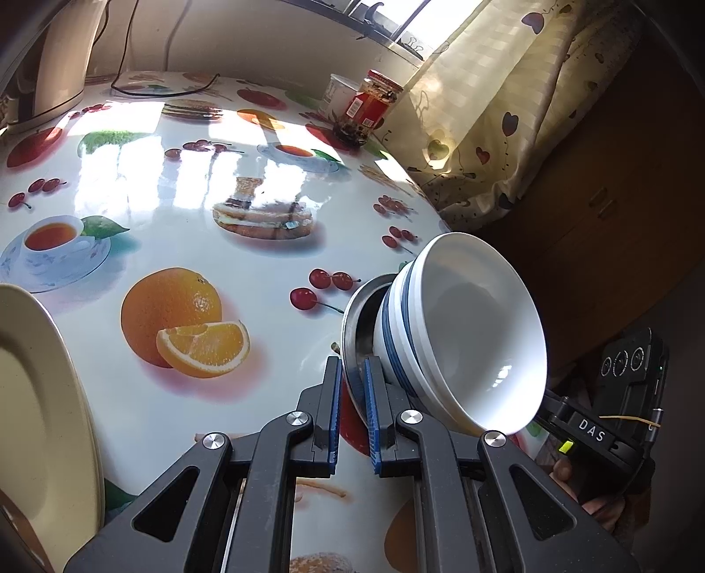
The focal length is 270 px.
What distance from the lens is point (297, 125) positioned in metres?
0.355

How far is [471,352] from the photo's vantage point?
0.157m

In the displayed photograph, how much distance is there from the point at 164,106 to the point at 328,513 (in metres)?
0.445

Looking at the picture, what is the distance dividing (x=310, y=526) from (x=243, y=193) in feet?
0.822

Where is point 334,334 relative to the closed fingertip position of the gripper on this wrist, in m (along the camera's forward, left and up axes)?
(0.055, 0.011, 0.008)

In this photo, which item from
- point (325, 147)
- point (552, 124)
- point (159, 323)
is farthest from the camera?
point (552, 124)

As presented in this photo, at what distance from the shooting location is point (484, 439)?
0.064 m

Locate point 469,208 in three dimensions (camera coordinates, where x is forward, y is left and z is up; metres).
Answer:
(0.591, -0.288, 0.214)

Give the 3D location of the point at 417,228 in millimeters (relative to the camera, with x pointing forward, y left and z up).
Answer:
(342, -89, 89)

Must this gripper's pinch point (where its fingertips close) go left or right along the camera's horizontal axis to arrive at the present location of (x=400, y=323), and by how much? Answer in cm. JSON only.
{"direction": "right", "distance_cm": 2.0}

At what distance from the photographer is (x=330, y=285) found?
209 millimetres

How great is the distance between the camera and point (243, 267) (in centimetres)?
17.5

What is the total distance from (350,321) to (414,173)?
56.7cm

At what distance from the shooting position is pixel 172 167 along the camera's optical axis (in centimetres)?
18.4

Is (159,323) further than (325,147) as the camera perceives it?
No

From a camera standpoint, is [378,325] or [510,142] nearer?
[378,325]

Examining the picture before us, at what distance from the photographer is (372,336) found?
13.3cm

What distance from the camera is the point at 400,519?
128 millimetres

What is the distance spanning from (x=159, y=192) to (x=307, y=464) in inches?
8.44

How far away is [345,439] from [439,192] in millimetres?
604

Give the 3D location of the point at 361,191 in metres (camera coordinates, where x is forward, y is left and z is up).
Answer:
(0.321, -0.014, 0.130)

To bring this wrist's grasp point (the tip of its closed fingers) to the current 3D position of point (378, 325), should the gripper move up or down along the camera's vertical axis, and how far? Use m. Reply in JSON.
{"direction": "up", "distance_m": 0.021}

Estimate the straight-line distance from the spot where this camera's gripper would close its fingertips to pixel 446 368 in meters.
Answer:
0.064

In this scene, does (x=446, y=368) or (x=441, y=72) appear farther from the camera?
(x=441, y=72)

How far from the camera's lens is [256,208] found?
0.692 feet

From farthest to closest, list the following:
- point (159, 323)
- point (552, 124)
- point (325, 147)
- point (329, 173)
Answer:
point (552, 124) > point (325, 147) > point (329, 173) > point (159, 323)

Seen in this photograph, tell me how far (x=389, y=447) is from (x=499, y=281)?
13.2 centimetres
